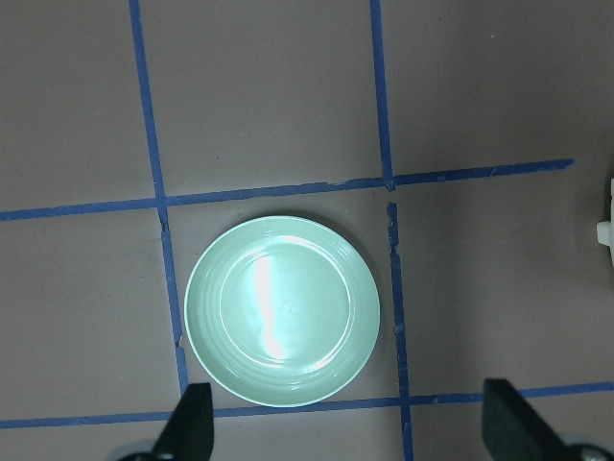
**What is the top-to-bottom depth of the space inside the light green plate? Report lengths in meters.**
roughly 0.012 meters

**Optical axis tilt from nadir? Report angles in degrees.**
roughly 8°

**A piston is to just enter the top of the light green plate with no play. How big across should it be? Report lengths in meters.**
roughly 0.185 meters

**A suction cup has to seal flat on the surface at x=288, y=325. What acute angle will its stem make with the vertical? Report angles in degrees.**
roughly 1°

